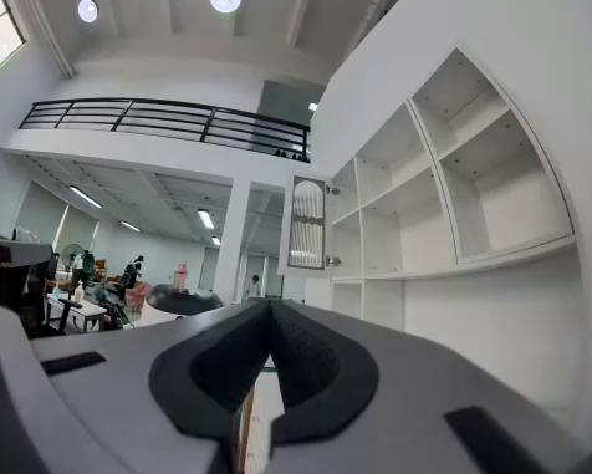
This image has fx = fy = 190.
the black balcony railing seen at column 171, row 123 depth: 2.15 meters
estimated depth of the spot at column 306, row 185: 1.14 meters
distance from camera to the spot at column 228, row 224: 1.97 meters
farther one between the spot at column 327, row 292 and the spot at column 204, row 70: the spot at column 204, row 70
3D dist the black balcony railing seen at column 171, row 123 to the spot at column 306, row 185: 2.61 meters
the spot at column 310, row 285 or the spot at column 287, row 92 farther away: the spot at column 287, row 92
the spot at column 173, row 83 range from camera: 2.42 meters
the spot at column 327, row 292 ↔ the spot at column 287, row 92 distance: 3.99 meters
